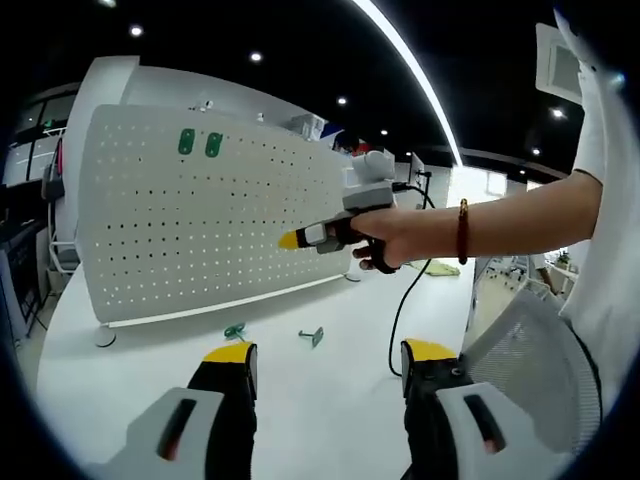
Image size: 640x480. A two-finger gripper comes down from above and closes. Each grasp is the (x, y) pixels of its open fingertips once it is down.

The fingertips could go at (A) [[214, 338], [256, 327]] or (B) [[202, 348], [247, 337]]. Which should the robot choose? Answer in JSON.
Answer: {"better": "A", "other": "misses"}

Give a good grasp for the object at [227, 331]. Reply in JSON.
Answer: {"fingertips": [[219, 337], [250, 328]]}

